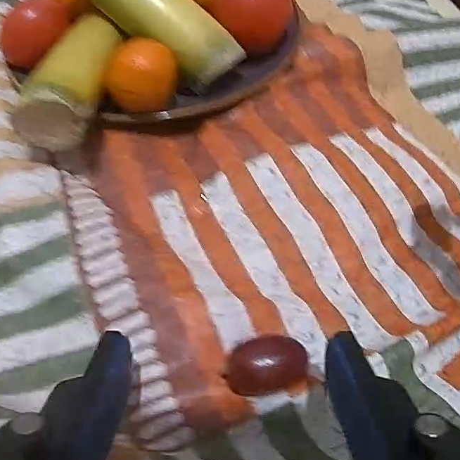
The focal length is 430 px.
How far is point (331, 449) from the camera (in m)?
0.128
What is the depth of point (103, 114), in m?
0.203
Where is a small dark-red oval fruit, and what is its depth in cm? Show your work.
Position in the image: (269, 364)
Endpoints: (223, 371), (309, 359)
Size in pixels = √((309 - 223)² + (371 - 359)²) = 87 px
True size ≈ 2.9 cm
Distance from the camera = focal length · true size / size in pixels = 430 · 2.9 / 87 = 14.3 cm
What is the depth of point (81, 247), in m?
0.166
